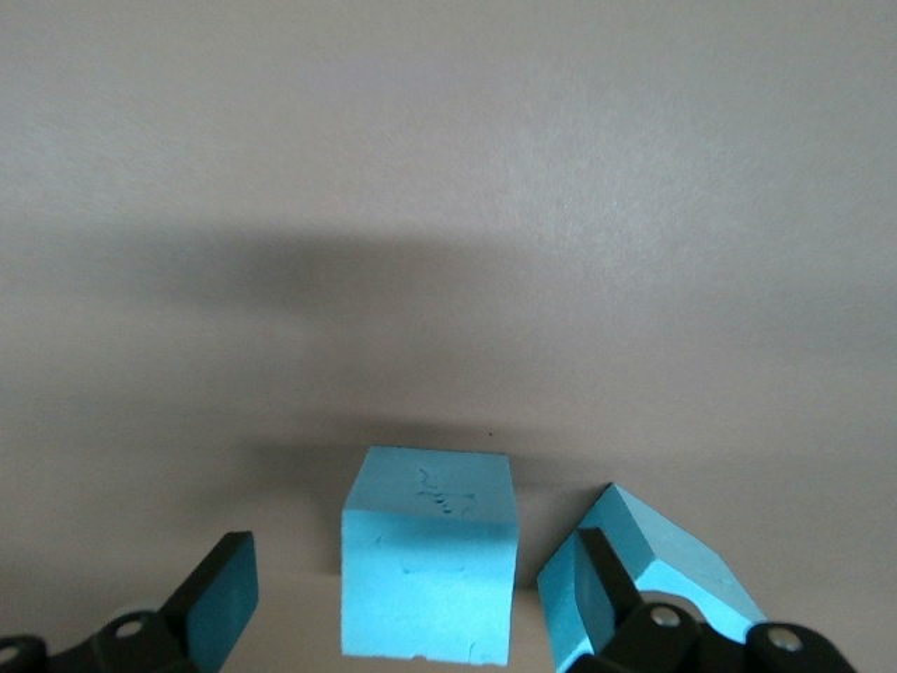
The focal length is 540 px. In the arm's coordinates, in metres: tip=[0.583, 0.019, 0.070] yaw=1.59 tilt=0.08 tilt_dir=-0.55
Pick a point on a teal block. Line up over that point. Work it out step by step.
Teal block: at (429, 568)
Where the gripper would land: (429, 460)
Gap right in the image ≈ 0.003 m
Gap up in the image ≈ -0.026 m
Image right, in the arm's axes = (cos(yaw), sin(yaw)) = (cos(1.59), sin(1.59)) = (-0.019, 1.000)
Image up, in the arm's axes = (-sin(yaw), cos(yaw)) = (-1.000, -0.019)
Move = gap right · image right + gap up · image up = 0.003 · (-0.019, 1.000) + (-0.026) · (-1.000, -0.019) = (0.026, 0.003) m
Goal = tip + move = (0.583, 0.019) + (0.026, 0.003) = (0.609, 0.022) m
Length of the move = √(0.026² + 0.003²) = 0.026 m
Lined up to begin with (within 0.02 m)? 0.026 ≥ 0.02, so no
